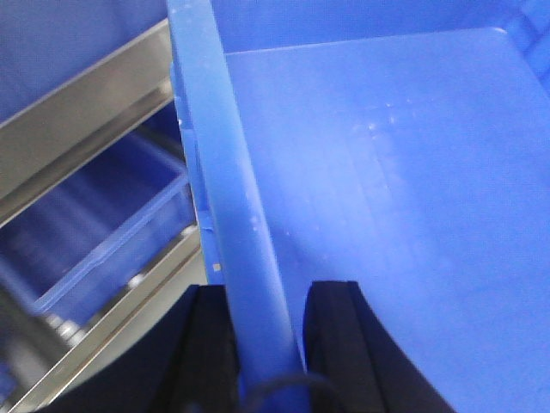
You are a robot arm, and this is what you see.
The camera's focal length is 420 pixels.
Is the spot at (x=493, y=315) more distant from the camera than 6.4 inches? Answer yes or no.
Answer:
Yes
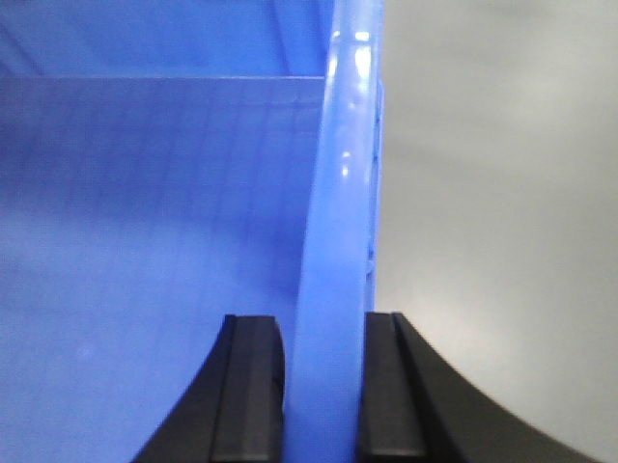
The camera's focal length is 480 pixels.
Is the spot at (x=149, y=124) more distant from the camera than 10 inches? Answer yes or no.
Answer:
Yes
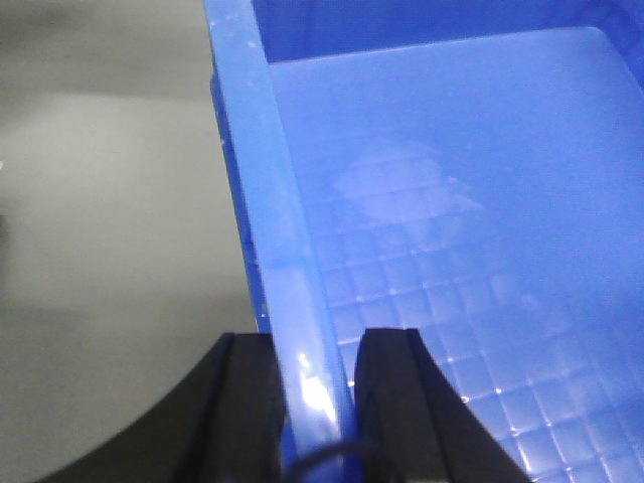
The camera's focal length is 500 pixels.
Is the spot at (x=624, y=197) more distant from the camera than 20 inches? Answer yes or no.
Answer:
No
